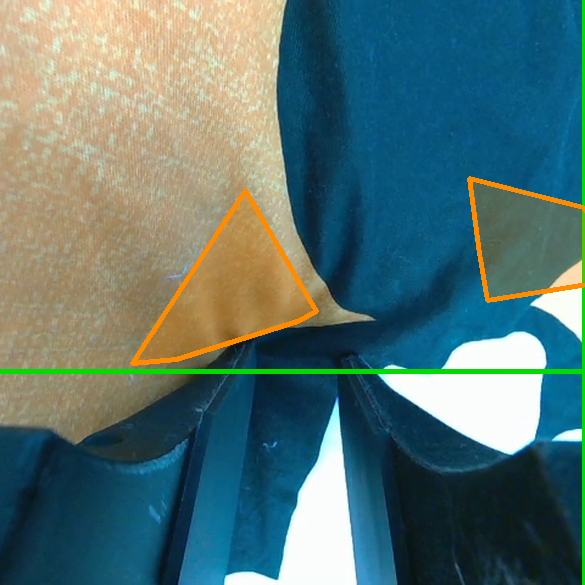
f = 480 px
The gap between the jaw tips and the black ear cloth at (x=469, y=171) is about 0.078 m.
